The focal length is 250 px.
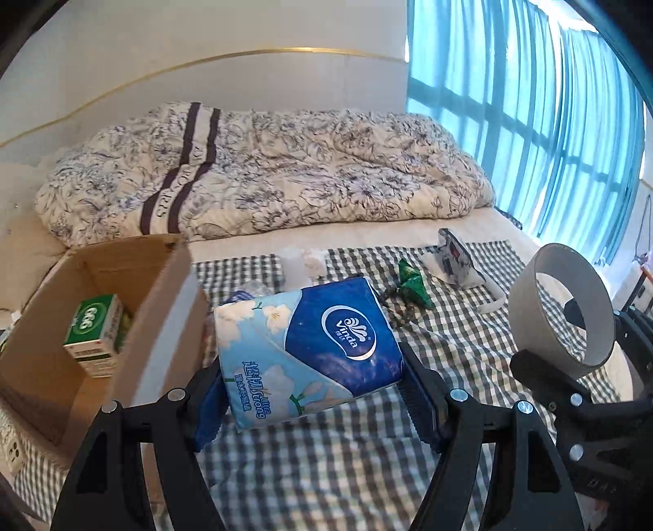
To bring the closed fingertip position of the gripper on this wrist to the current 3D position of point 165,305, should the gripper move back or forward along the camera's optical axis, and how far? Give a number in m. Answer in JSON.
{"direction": "forward", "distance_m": 0.075}

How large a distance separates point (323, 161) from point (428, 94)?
100.8cm

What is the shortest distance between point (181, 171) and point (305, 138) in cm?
42.0

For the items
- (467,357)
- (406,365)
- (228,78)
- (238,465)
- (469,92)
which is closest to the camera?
(406,365)

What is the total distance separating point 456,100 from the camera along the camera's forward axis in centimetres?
108.1

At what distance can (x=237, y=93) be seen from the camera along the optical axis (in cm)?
93.2

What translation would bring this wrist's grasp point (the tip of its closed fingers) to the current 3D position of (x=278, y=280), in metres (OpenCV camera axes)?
(-0.066, -0.033, 0.292)

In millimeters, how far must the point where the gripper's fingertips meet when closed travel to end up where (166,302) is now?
162

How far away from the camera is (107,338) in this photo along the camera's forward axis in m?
0.229

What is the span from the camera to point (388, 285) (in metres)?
0.418

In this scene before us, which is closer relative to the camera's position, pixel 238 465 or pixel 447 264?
pixel 238 465

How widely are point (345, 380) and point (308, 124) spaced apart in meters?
0.893

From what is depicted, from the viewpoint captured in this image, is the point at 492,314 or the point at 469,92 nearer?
the point at 492,314

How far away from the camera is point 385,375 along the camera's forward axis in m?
0.092

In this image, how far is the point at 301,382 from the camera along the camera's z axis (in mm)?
86

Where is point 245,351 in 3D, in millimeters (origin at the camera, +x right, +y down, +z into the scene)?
(-27, 27, 88)

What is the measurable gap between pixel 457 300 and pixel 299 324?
1.191 feet

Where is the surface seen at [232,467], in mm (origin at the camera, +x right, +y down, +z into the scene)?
(-87, 193, 195)

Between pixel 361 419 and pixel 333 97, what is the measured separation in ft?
4.329

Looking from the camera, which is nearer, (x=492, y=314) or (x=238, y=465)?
(x=238, y=465)

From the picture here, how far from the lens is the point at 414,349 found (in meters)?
0.312

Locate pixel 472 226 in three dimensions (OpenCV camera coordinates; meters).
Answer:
(0.426, -0.145, 0.584)

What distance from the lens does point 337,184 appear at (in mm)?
571

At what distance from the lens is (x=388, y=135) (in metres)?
0.706

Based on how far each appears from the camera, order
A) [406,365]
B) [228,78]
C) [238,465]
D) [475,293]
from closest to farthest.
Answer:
1. [406,365]
2. [238,465]
3. [475,293]
4. [228,78]

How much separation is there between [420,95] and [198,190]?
133.3cm

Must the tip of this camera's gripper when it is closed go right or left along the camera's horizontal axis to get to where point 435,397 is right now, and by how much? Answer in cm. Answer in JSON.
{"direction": "right", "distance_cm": 4.0}
